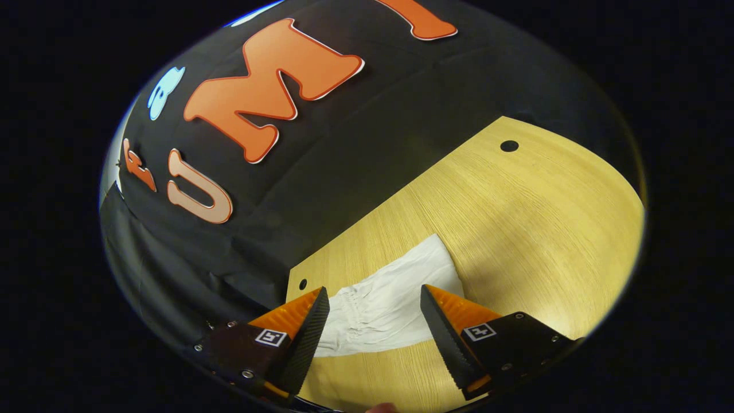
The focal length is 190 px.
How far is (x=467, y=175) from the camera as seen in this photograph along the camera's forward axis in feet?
1.342

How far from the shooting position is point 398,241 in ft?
1.483

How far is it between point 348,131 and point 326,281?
0.503m

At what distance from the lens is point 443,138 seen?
441 mm

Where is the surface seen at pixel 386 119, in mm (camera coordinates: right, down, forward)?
(41, -242, 376)

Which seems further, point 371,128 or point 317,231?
point 317,231

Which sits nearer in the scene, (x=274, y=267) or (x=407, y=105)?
(x=407, y=105)

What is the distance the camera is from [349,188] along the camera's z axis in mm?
515

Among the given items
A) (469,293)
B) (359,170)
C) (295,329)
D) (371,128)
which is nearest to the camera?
(295,329)

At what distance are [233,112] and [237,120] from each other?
27mm

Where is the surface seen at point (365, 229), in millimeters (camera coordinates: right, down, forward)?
(-9, 66, 569)

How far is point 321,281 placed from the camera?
0.562 metres

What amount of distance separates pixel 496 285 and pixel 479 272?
0.046 meters

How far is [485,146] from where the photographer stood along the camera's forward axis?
1.336 feet

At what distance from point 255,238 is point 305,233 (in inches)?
8.01

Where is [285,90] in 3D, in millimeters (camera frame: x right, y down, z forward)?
(-170, -282, 270)

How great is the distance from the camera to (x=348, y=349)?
0.312 meters

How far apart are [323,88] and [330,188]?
0.303m

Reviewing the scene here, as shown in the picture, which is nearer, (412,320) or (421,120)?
(412,320)

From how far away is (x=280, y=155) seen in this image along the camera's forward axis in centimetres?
38.8

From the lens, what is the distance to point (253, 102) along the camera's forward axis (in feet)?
0.875

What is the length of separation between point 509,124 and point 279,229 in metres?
0.842

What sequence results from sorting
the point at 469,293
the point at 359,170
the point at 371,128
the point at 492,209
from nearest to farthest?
the point at 469,293
the point at 492,209
the point at 371,128
the point at 359,170
